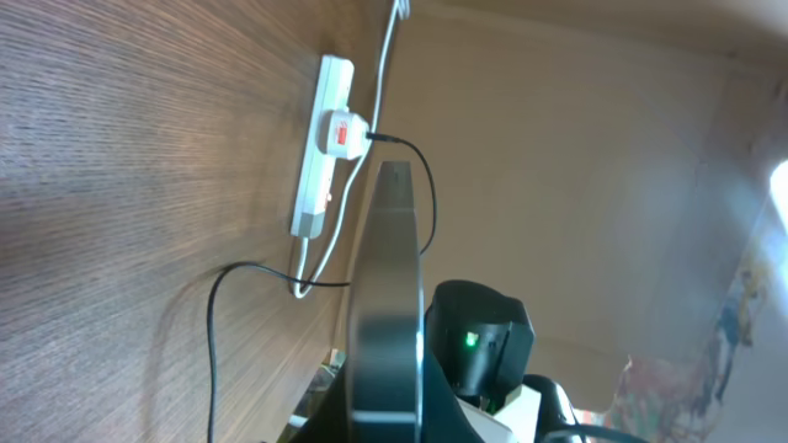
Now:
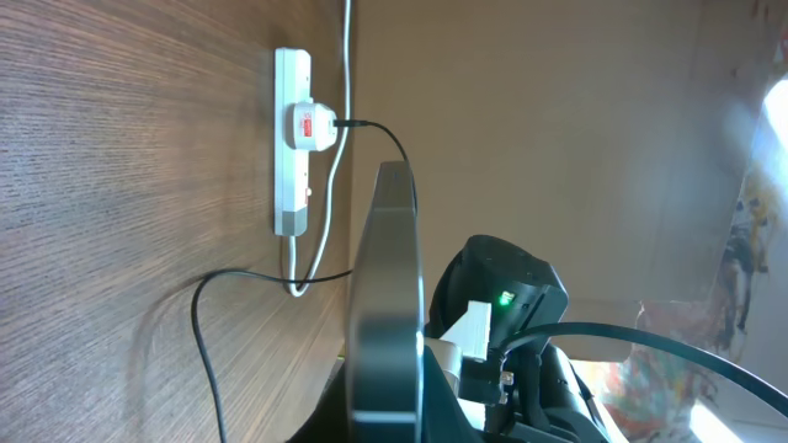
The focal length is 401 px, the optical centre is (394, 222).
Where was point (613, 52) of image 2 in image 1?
[637, 109]
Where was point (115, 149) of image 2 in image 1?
[172, 129]
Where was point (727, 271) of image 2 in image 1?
[712, 338]
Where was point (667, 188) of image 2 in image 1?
[671, 248]
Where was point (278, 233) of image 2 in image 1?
[294, 233]
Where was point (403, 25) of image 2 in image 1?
[439, 50]
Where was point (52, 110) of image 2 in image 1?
[129, 84]
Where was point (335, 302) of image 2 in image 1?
[329, 309]
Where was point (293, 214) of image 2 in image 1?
[312, 217]
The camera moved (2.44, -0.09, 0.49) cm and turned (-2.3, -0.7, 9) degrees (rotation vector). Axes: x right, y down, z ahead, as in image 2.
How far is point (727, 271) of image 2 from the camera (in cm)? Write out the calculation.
In image 1: (712, 338)
Lens distortion: small
Without the rotation = (712, 338) rotated by (2.3, 0.7, -9) degrees = (730, 270)
Parallax in x = 730 − 727 = 3 px, too small to triangulate
Depth by eye ≈ 229.6 cm
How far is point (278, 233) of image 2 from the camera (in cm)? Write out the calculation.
In image 1: (294, 233)
Lens distortion: small
Without the rotation = (294, 233) rotated by (2.3, 0.7, -9) degrees = (301, 232)
Parallax in x = 301 − 278 = 23 px
Pixels from centre = 301 − 394 = -93 px
Depth = (focal length × move right − pixels from centre × move ahead) ÷ parallax = (401 × 2.44 − (-93) × 0.49) ÷ 23 = (978.44 − (-45.57)) ÷ 23 = 1024.01 ÷ 23 = 44.5 cm
